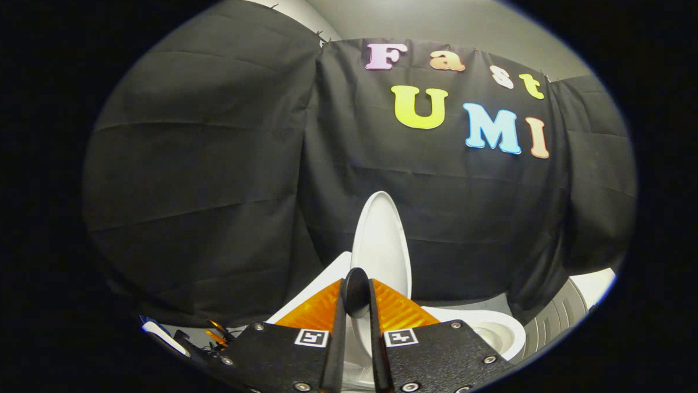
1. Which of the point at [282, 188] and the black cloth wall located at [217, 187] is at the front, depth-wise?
black cloth wall located at [217, 187]
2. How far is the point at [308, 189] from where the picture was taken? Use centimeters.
107.1
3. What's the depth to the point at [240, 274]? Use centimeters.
80.0
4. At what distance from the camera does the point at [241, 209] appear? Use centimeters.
80.3
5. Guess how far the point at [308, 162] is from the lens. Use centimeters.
104.5
